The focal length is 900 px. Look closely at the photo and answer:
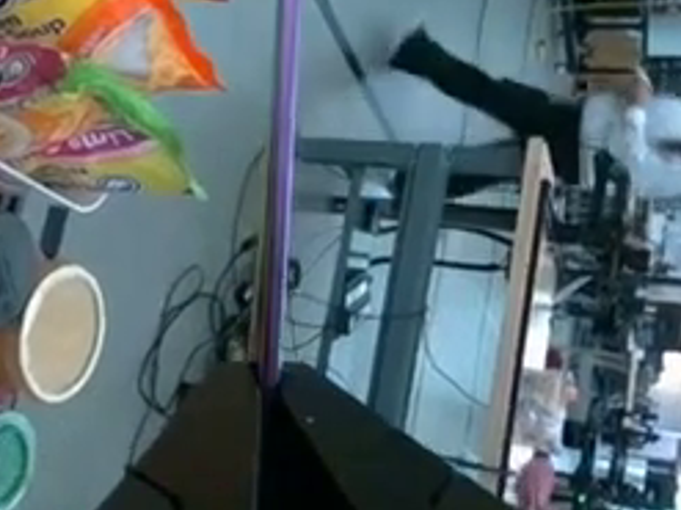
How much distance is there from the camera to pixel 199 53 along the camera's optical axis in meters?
0.415

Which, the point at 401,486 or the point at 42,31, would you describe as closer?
the point at 401,486

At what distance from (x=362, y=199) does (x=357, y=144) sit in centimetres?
18.5

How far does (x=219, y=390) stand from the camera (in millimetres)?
95

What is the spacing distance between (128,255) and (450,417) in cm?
142.9

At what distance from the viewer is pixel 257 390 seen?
95 millimetres

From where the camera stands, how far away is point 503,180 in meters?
2.851

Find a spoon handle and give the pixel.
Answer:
(285, 73)

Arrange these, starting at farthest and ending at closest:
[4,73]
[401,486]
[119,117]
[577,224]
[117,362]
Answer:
[577,224], [117,362], [119,117], [4,73], [401,486]

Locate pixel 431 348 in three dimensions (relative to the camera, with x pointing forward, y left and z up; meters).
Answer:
(2.875, -0.265, -0.292)

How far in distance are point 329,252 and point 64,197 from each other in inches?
104.55

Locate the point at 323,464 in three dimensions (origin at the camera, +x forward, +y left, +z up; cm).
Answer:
(7.9, 0.2, -1.8)

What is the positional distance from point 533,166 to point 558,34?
12.125 ft

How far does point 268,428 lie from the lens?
0.089m

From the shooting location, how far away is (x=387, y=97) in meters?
3.921

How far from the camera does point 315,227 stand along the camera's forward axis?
10.313 ft

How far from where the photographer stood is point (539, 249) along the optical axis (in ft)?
8.974

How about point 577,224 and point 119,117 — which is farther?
point 577,224
